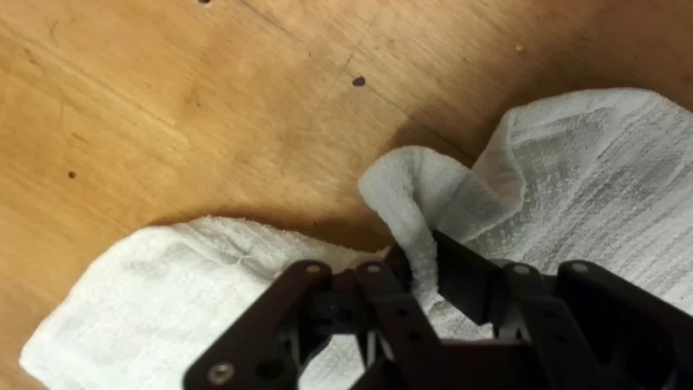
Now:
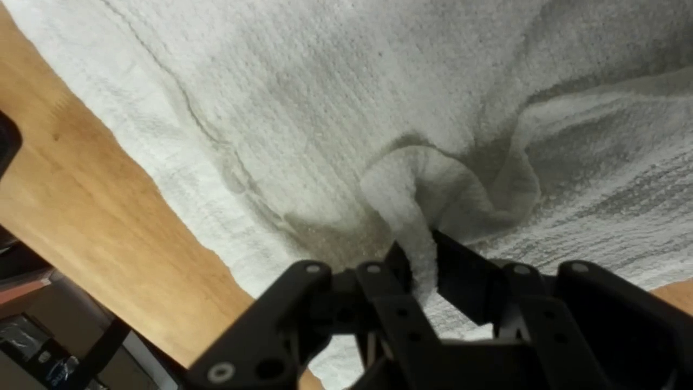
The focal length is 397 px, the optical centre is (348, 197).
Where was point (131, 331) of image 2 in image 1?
out of view
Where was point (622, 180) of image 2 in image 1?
out of view
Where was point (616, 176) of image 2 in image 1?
out of view
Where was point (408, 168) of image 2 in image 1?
moved
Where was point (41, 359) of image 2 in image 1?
out of view
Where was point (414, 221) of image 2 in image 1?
moved
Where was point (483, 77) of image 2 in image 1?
out of view
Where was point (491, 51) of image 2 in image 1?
out of view
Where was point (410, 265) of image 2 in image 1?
on the gripper
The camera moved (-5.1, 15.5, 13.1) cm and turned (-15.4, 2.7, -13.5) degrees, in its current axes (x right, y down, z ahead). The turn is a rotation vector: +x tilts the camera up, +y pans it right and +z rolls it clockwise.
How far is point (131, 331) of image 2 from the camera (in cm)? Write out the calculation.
In image 1: out of view, so can't triangulate
Depth: about 92.3 cm
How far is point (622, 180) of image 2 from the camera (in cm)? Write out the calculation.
In image 1: out of view, so can't triangulate
Depth: about 16.3 cm
